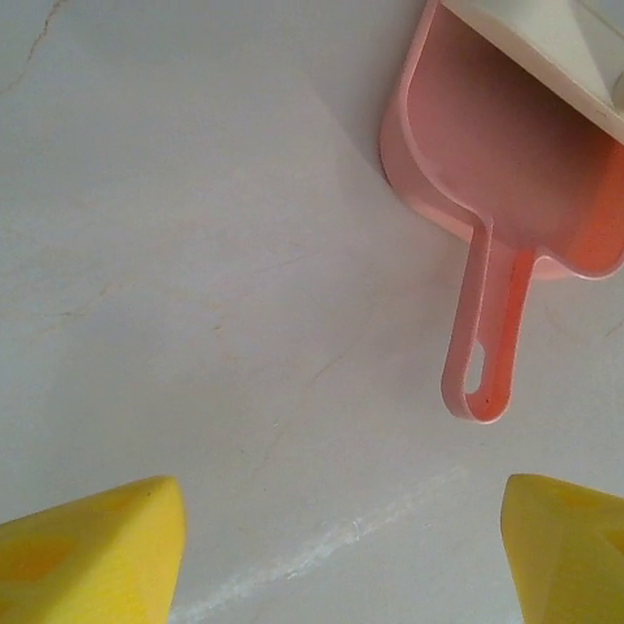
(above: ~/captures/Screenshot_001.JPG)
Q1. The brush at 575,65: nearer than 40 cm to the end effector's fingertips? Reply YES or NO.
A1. YES

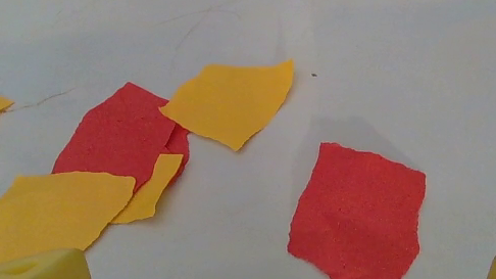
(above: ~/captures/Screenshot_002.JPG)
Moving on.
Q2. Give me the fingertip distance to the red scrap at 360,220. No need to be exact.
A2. roughly 9 cm

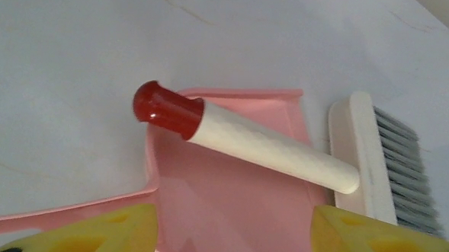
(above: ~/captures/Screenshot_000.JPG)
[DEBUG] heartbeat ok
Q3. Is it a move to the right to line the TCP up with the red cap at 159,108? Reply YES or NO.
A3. NO

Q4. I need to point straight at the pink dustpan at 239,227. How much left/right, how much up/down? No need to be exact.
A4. 0 cm right; 7 cm down

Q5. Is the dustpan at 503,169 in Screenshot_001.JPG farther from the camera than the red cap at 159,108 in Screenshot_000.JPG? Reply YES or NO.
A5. YES

